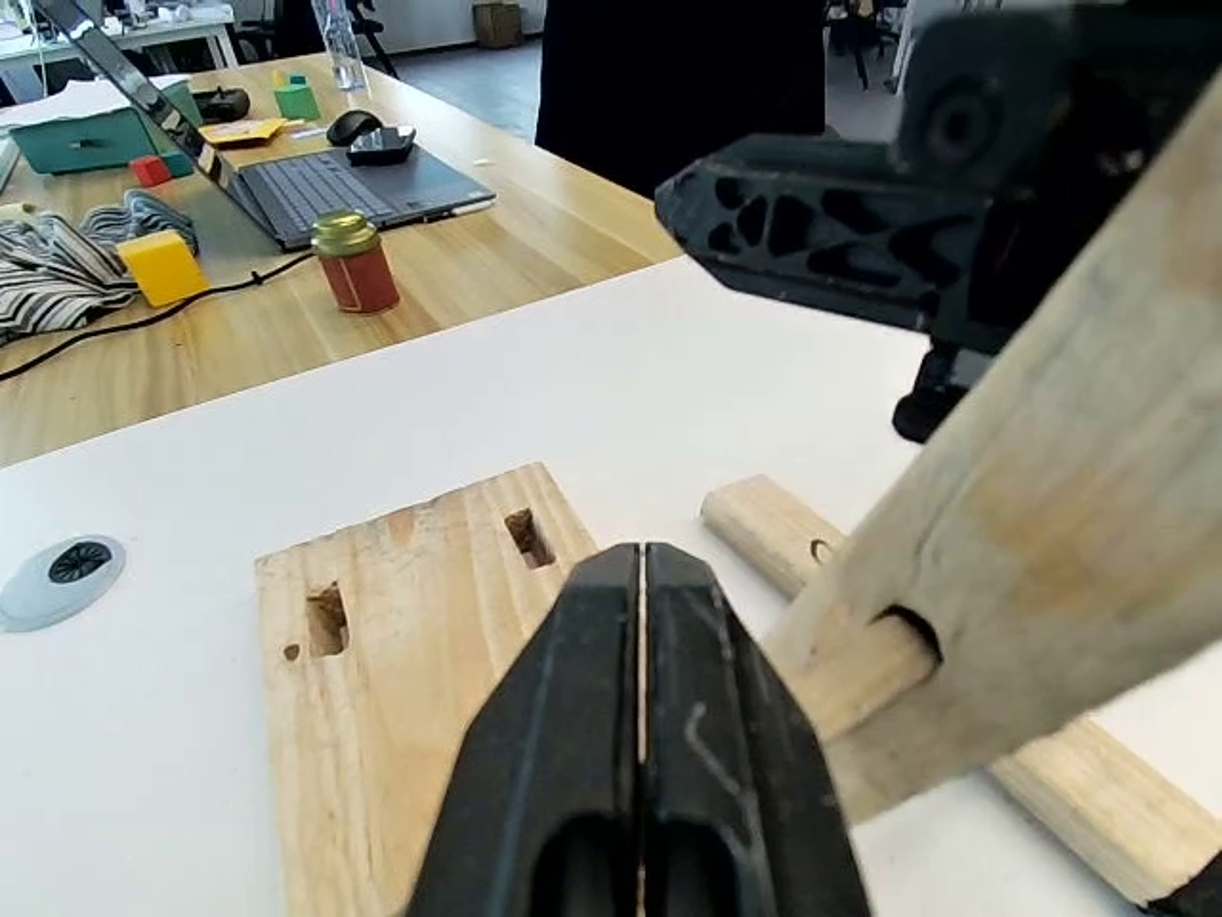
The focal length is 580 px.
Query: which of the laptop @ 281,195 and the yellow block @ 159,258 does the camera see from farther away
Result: laptop
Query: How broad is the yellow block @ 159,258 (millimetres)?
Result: 52
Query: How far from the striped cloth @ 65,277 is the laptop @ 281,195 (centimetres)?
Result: 24.4
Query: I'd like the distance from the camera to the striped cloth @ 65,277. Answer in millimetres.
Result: 517
